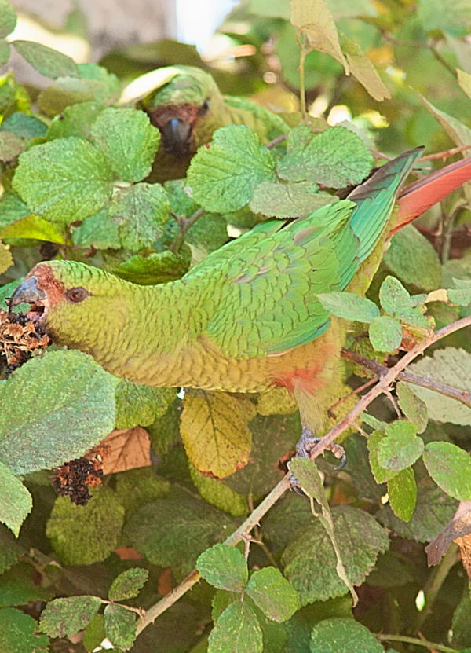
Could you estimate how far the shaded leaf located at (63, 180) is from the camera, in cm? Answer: 66.3 centimetres.
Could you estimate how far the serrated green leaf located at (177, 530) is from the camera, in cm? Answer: 68.4 centimetres.
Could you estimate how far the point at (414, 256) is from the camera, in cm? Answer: 72.0 centimetres.
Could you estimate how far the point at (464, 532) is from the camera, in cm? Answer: 59.8 centimetres.
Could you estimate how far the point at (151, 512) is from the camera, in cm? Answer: 69.4 centimetres.
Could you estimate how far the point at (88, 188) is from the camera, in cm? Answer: 66.5 centimetres.
